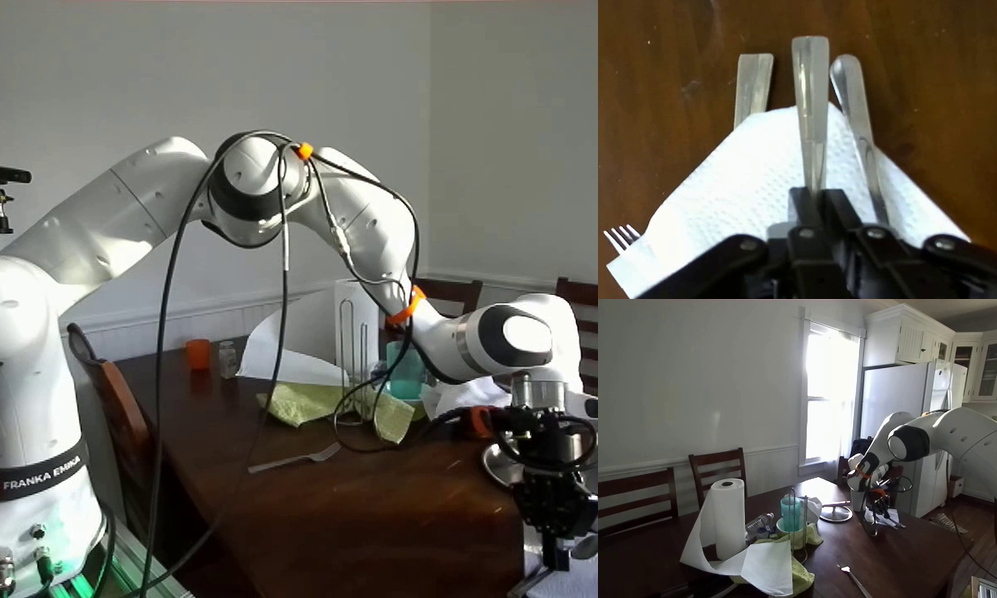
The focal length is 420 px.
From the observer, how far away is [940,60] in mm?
184

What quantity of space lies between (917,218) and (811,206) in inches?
2.02

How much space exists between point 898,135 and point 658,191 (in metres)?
0.131

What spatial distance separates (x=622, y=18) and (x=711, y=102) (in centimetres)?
7.9

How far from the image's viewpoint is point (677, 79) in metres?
0.224

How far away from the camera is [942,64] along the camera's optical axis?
0.602 ft

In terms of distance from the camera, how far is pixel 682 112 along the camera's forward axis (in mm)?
222

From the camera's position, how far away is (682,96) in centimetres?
22.3

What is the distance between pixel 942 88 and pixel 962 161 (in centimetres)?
3.1

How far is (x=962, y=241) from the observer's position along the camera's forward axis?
127 millimetres

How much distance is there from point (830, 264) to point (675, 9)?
0.177 m

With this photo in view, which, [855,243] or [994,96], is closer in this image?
[855,243]

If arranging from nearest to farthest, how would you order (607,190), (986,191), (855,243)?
(855,243) < (986,191) < (607,190)

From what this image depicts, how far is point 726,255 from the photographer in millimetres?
111

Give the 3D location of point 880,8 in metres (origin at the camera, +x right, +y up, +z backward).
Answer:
(0.035, 0.062, -0.192)

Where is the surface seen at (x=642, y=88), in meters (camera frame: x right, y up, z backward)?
(-0.089, 0.035, -0.231)

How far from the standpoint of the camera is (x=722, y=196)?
0.647 feet

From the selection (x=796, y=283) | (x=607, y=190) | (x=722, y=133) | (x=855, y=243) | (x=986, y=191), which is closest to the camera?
(x=796, y=283)

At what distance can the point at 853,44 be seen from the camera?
7.68 inches

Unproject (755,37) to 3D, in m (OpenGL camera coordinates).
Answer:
(-0.021, 0.056, -0.210)

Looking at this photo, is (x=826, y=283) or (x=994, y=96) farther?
(x=994, y=96)

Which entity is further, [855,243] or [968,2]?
[968,2]

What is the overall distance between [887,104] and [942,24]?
0.038 m
